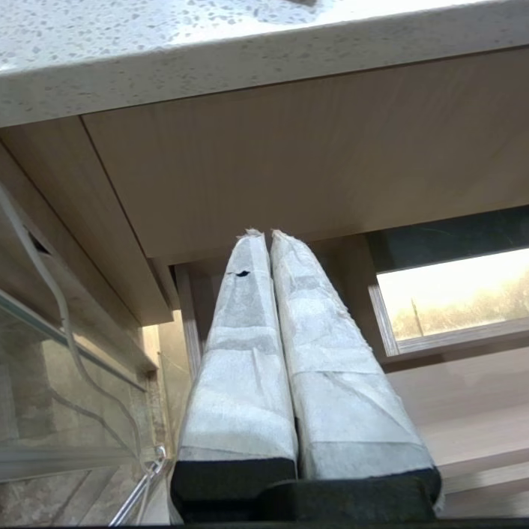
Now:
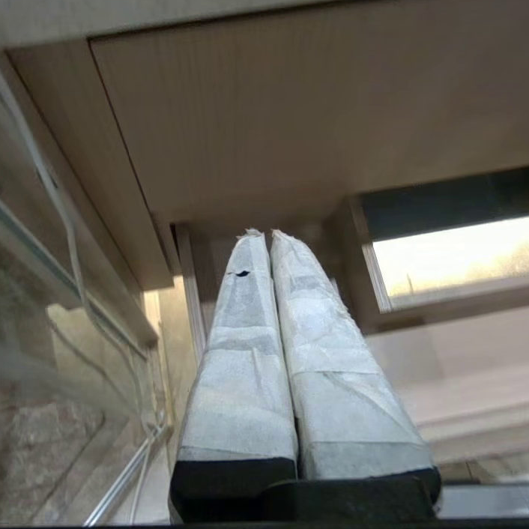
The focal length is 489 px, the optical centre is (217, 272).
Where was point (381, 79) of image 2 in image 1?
[391, 137]
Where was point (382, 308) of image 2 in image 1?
[388, 351]
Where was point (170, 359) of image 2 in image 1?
[169, 389]
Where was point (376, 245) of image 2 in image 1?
[382, 280]
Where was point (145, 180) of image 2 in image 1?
[142, 232]
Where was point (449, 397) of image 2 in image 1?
[457, 440]
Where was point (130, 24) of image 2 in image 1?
[122, 103]
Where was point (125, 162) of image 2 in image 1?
[121, 217]
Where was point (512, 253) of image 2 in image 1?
[523, 287]
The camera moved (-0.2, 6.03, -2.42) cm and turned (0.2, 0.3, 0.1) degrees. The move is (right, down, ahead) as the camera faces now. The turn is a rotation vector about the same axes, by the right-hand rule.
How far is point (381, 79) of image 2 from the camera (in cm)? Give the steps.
Match in image 1: (391, 137)
Lens distortion: small
With the camera's turn undone = (391, 137) rotated by (-0.2, -0.3, -0.1) degrees = (388, 139)
Disparity in y = 139 - 79 = 60 px
Pixels from centre = 139 - 272 = -133 px
Depth = (focal length * move down - pixels from centre * move ahead) / disparity = (489 * 6.03 - (-133) * (-2.42)) / 60 = (2948.67 - 321.86) / 60 = 2626.81 / 60 = 43.8 cm
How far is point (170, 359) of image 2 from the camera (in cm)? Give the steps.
Match in image 1: (169, 389)
Lens distortion: small
With the camera's turn undone = (169, 389) rotated by (-0.2, -0.3, -0.1) degrees = (167, 391)
Disparity in y = 391 - 359 = 32 px
Pixels from centre = 391 - 272 = 119 px
Depth = (focal length * move down - pixels from centre * move ahead) / disparity = (489 * 6.03 - 119 * (-2.42)) / 32 = (2948.67 - (-287.98)) / 32 = 3236.65 / 32 = 101.1 cm
